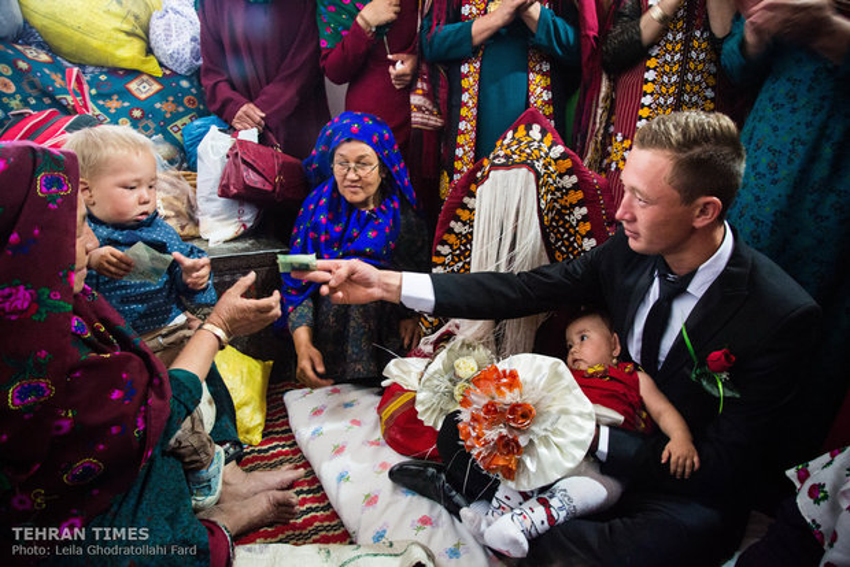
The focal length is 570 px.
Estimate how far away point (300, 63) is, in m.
2.063
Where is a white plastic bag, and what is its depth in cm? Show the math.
Location: (209, 200)
Opposite edges: (210, 128), (226, 240)
Apparent span = sqrt((226 - 210)**2 + (240 - 128)**2) = 113 px
Actual span ~ 37.9 cm
Distance from the camera = focal length * actual span / apparent span = 570 * 37.9 / 113 = 191.2 cm
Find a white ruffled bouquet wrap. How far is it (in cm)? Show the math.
Location: (527, 421)
Opposite edges: (472, 378), (580, 462)
Apparent span = sqrt((580 - 472)**2 + (462 - 378)**2) = 137 px
Actual span ~ 26.3 cm
Distance from the camera = focal length * actual span / apparent span = 570 * 26.3 / 137 = 109.4 cm
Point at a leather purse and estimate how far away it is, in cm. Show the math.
Location: (262, 174)
Opposite edges: (225, 166), (306, 184)
Apparent span = sqrt((306 - 225)**2 + (184 - 166)**2) = 83 px
Actual span ~ 27.0 cm
Distance from the camera = focal length * actual span / apparent span = 570 * 27.0 / 83 = 185.4 cm
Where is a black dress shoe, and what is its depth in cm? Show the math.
Location: (429, 484)
Opposite edges: (395, 464), (466, 506)
Apparent span = sqrt((466 - 395)**2 + (506 - 464)**2) = 82 px
Actual span ~ 19.3 cm
Distance from the camera = focal length * actual span / apparent span = 570 * 19.3 / 82 = 134.2 cm
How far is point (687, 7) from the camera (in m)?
1.406
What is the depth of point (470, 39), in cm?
163.2
